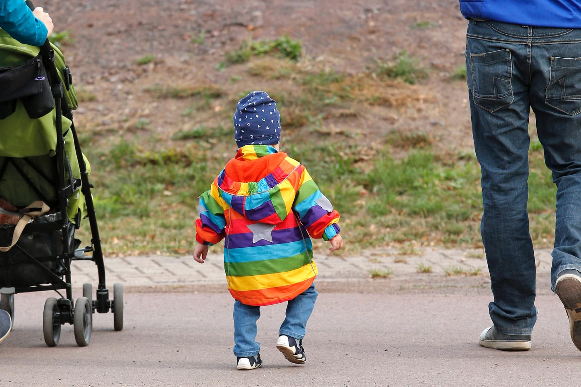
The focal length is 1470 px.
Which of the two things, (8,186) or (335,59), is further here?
(335,59)

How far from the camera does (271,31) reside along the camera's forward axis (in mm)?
23781

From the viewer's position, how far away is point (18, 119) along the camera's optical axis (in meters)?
7.39

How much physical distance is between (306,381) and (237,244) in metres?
0.75

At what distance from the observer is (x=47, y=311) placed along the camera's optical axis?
8.20 m

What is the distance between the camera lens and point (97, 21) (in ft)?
83.7

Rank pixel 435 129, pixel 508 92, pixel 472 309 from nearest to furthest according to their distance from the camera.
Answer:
pixel 508 92 → pixel 472 309 → pixel 435 129

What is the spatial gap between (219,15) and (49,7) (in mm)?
3439

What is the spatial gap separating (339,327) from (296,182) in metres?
2.31

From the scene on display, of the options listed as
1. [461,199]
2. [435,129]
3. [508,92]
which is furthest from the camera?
[435,129]

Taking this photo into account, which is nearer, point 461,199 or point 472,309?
point 472,309

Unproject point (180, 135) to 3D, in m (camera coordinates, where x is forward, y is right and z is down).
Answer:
(19.80, -1.48, -0.78)

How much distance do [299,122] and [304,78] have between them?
1628 mm

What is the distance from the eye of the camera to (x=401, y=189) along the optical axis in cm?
1677

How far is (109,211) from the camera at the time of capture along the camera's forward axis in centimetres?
1650

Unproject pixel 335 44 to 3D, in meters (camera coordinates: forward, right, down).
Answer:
(23.06, 0.71, -2.33)

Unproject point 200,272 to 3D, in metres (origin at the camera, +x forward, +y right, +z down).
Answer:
(12.54, -0.76, 0.68)

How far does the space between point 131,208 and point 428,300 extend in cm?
706

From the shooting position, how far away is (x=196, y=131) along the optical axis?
65.0 feet

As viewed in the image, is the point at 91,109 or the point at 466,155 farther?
the point at 91,109

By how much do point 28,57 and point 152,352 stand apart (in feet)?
6.08

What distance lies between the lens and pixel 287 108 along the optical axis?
20094 mm

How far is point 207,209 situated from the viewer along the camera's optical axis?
7207mm
